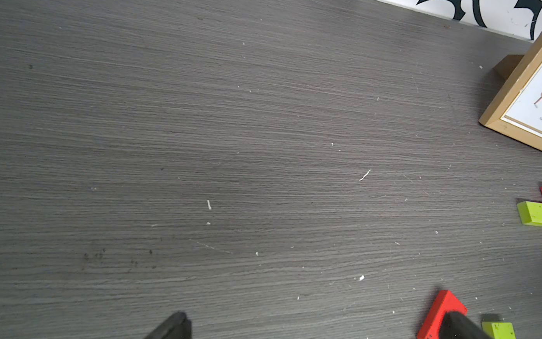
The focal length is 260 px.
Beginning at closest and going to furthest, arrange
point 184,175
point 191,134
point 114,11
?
point 184,175 < point 191,134 < point 114,11

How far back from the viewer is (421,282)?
26.9 cm

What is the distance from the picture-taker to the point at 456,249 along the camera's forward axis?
29.1cm

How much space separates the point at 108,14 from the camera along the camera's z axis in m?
0.364

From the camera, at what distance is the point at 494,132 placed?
382 millimetres

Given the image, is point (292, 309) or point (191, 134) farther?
point (191, 134)

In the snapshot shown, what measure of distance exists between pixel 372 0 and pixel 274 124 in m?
0.336

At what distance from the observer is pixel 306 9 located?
43.3 centimetres

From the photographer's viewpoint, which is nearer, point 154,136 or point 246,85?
point 154,136

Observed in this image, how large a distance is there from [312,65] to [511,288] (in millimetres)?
387

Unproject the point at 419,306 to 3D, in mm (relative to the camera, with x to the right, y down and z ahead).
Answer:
(164, 142, 259)

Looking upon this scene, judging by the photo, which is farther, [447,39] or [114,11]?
[447,39]

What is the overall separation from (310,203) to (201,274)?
0.423ft

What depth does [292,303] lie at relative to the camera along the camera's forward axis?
0.815 feet

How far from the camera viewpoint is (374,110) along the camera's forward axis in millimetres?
365

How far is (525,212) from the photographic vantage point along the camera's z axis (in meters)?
0.317

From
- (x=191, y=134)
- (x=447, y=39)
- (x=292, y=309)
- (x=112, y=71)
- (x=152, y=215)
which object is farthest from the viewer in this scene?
(x=447, y=39)

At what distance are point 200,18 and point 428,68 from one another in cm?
37.0

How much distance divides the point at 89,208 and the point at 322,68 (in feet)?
1.048

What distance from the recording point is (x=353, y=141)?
1.103 ft

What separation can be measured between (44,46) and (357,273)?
0.412 metres

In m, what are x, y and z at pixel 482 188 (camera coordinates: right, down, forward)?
(0.308, 0.026, 0.333)

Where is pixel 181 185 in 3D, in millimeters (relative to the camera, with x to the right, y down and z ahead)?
(-89, 16, 284)
